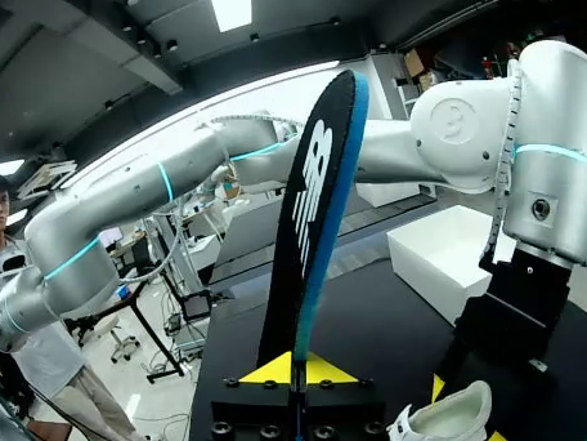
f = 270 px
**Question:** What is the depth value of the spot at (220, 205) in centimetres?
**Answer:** The spot at (220, 205) sits about 455cm away.

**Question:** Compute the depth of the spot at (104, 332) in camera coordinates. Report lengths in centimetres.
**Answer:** It's about 207cm away.

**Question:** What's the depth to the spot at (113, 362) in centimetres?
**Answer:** Roughly 212cm from the viewpoint.

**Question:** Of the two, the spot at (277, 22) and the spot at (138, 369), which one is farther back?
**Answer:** The spot at (277, 22) sits farther back.

